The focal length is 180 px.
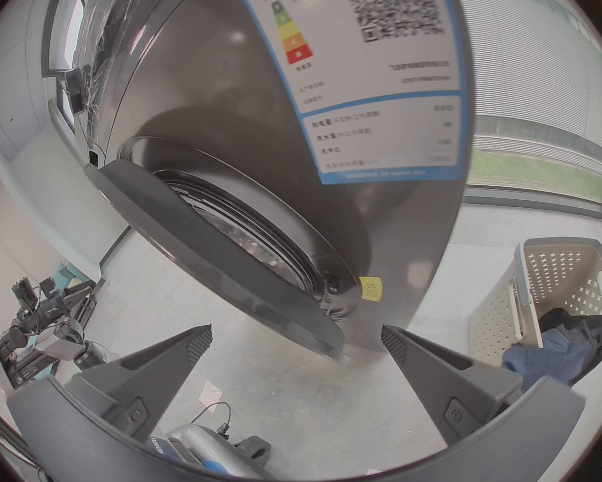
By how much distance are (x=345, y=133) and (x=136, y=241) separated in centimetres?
249.4

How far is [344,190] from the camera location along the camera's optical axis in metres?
0.09

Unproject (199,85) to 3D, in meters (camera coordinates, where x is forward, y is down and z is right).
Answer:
(0.062, -0.075, -0.048)

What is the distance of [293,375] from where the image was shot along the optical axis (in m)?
0.53

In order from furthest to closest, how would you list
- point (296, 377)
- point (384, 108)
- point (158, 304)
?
point (158, 304)
point (296, 377)
point (384, 108)

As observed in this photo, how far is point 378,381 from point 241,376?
1.586 ft

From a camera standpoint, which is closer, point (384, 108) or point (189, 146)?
point (384, 108)

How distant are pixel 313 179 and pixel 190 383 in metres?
0.96

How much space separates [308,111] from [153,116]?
0.365 ft

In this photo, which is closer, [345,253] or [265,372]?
[345,253]

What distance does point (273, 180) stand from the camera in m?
0.10

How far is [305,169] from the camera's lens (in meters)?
0.09

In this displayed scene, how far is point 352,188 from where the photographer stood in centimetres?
8.5

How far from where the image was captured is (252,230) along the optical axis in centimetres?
17.2

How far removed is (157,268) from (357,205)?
177.9cm

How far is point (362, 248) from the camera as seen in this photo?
0.12 m

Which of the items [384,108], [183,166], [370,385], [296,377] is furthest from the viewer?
[296,377]

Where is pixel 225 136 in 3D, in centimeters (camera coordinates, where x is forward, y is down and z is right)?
(8.6, -5.7, -4.0)

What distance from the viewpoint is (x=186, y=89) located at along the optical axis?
6.5 centimetres

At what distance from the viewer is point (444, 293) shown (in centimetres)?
52.7

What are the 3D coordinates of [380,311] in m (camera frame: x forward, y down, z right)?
(0.197, 0.082, 0.093)

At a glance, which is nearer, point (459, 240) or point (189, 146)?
point (189, 146)

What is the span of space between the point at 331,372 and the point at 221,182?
619 millimetres
